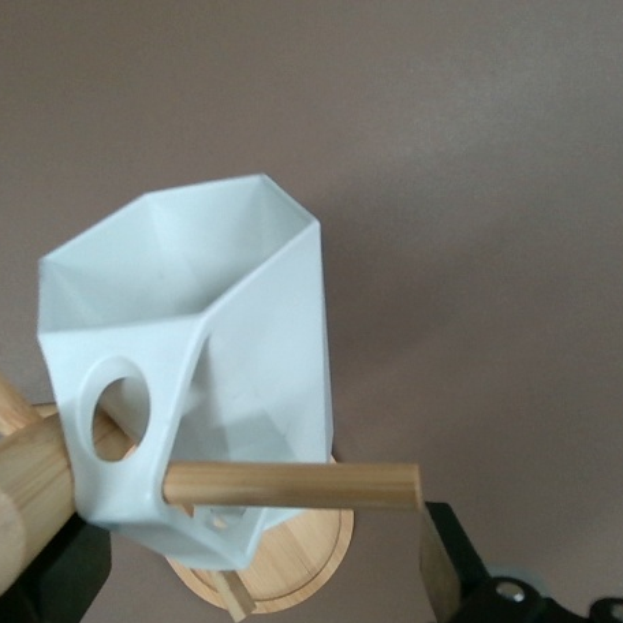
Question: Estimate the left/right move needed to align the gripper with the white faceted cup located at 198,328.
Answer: Left: 1.4 centimeters

